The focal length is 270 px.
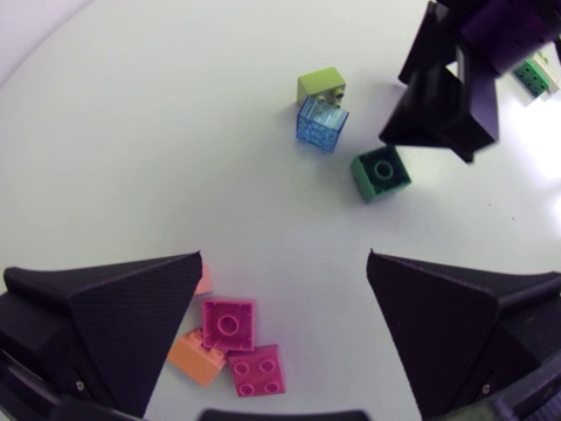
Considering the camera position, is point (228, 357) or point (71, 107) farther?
point (71, 107)

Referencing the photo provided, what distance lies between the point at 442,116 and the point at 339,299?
13.1 centimetres

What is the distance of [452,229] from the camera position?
179 millimetres

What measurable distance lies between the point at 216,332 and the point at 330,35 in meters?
0.28

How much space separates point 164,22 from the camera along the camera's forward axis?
0.780 ft

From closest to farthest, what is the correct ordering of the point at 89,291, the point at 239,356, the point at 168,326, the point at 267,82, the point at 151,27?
1. the point at 89,291
2. the point at 168,326
3. the point at 239,356
4. the point at 267,82
5. the point at 151,27

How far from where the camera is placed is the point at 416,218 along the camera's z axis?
0.596ft

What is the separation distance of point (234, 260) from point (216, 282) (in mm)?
20

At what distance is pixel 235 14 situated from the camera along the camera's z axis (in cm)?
23.4

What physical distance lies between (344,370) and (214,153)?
0.19m

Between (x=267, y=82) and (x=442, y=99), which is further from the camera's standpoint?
(x=267, y=82)

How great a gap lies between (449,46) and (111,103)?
31.6 centimetres

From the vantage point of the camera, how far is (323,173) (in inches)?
7.52

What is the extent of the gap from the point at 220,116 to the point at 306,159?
80 millimetres

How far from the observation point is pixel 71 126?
21.0 centimetres

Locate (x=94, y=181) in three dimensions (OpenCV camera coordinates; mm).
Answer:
(-168, -22, 195)

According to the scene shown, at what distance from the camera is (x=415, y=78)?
10.8 cm

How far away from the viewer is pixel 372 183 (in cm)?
17.4

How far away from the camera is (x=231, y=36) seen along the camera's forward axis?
0.739ft

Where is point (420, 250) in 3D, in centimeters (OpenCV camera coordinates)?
(10.3, 3.1, 17.7)

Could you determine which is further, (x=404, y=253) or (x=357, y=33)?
(x=357, y=33)

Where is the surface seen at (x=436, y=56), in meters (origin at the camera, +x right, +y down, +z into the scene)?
(0.131, -0.125, 0.165)

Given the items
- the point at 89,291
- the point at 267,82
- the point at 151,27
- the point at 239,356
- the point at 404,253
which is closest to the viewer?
the point at 89,291
